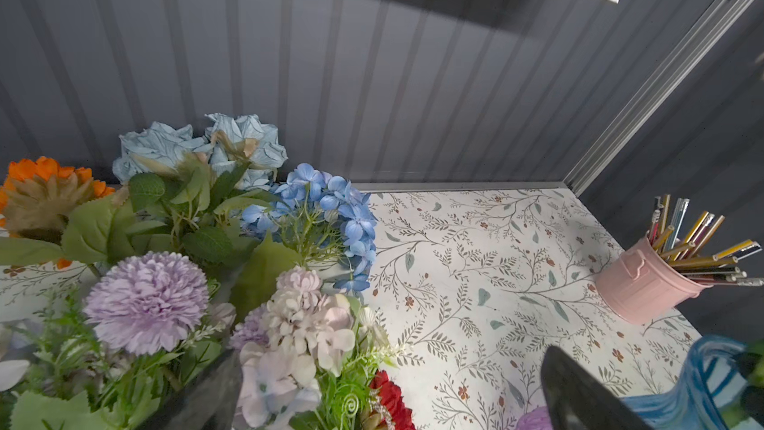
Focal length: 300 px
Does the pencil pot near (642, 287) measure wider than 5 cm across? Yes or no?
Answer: yes
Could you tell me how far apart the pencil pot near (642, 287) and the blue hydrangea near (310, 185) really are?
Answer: 50.6 cm
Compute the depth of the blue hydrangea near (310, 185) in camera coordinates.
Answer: 37.4 cm
